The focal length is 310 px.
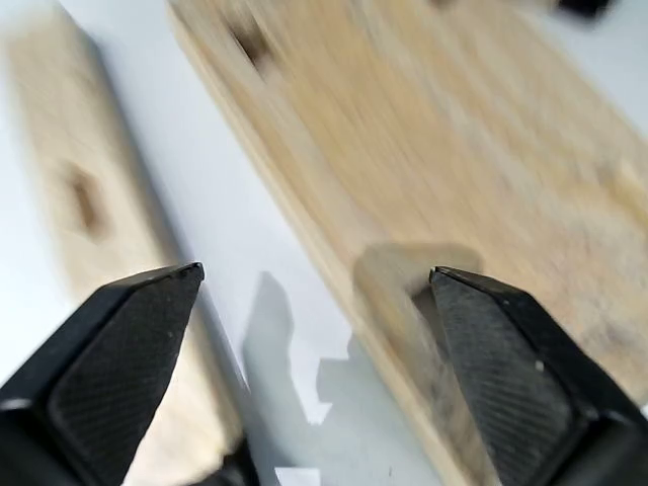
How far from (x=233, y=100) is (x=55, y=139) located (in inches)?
3.42

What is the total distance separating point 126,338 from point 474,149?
14.9cm

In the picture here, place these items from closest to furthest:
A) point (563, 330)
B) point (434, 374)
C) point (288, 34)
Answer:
point (563, 330)
point (434, 374)
point (288, 34)

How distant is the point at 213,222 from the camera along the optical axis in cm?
14.5

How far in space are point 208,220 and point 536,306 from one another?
0.131 metres

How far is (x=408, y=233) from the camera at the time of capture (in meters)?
0.126

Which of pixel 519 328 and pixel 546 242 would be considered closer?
pixel 519 328

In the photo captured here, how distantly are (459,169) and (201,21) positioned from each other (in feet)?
0.474

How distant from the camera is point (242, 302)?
5.31 inches

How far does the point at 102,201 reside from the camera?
135 mm

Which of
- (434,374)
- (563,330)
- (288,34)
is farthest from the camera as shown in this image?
(288,34)

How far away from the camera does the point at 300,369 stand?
12.7cm

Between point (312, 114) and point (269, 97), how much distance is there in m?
0.022

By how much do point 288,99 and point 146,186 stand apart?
0.261ft

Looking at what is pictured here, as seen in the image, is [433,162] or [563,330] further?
[433,162]

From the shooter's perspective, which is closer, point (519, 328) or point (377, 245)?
point (519, 328)

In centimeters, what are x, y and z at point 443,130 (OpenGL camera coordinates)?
(5.5, 6.0, -14.2)

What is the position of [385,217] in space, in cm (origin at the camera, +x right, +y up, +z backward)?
(2.5, 1.8, -13.0)

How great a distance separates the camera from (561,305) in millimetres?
118

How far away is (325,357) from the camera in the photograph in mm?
128

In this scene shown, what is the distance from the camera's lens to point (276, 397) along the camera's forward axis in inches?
4.88

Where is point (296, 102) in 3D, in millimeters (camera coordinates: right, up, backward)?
(-14, 76, -150)

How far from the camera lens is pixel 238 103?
0.136m
